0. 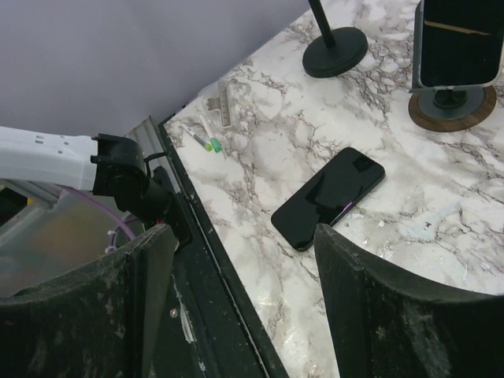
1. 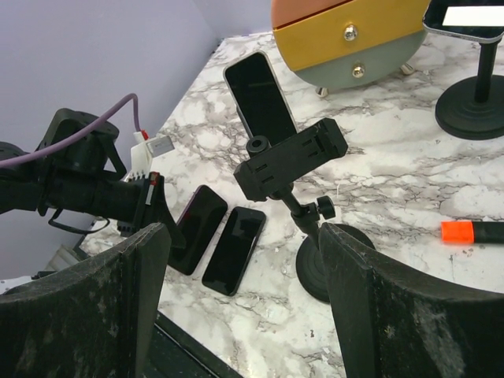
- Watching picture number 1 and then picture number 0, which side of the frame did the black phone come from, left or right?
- Left
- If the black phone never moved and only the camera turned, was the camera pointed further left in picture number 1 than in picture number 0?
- No
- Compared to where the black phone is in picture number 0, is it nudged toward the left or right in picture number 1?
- Left
